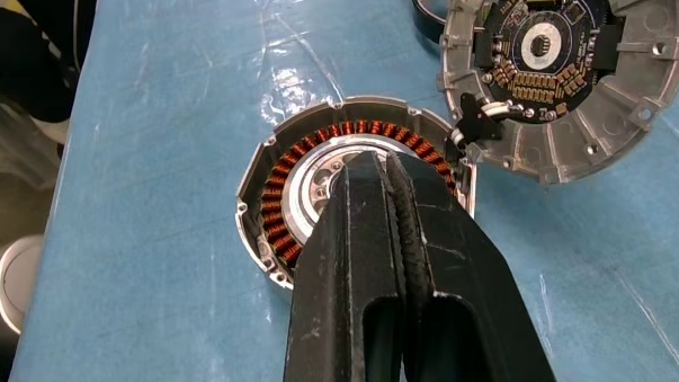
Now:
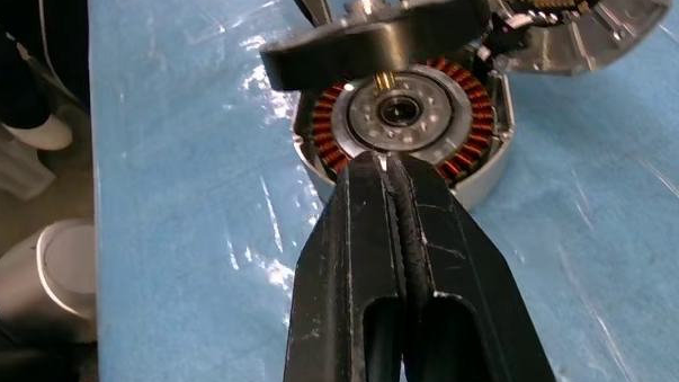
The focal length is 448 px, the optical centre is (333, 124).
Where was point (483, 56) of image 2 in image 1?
[456, 140]
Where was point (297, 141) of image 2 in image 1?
[241, 209]
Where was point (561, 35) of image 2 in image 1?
[534, 135]
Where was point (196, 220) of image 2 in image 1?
[136, 272]
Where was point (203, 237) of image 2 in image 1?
[138, 293]
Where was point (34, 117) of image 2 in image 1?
[57, 113]
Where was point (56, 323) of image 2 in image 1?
[3, 347]
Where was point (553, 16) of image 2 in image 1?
[530, 111]
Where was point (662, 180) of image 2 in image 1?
[643, 310]
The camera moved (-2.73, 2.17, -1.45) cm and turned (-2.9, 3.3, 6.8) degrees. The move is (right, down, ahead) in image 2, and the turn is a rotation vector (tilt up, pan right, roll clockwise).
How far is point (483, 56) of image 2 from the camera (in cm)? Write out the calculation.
Same point in image 1: (456, 140)
Lens distortion: small
Corrected for the turn = (456, 140) rotated by (2.9, -3.3, -6.8) degrees = (428, 104)
Disparity in x = 428 - 483 = -55 px
Pixels from centre = 428 - 333 = 95 px
Depth = (focal length * move right - pixels from centre * move ahead) / disparity = (448 * (-2.73) - 95 * (-1.45)) / (-55) = (-1223.04 - (-137.75)) / (-55) = -1085.29 / (-55) = 19.7 cm
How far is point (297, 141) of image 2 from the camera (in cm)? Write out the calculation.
Same point in image 1: (241, 209)
Lens distortion: small
Corrected for the turn = (241, 209) rotated by (2.9, -3.3, -6.8) degrees = (224, 199)
Disparity in x = 224 - 297 = -73 px
Pixels from centre = 224 - 333 = -109 px
Depth = (focal length * move right - pixels from centre * move ahead) / disparity = (448 * (-2.73) - (-109) * (-1.45)) / (-73) = (-1223.04 - 158.05) / (-73) = -1381.09 / (-73) = 18.9 cm
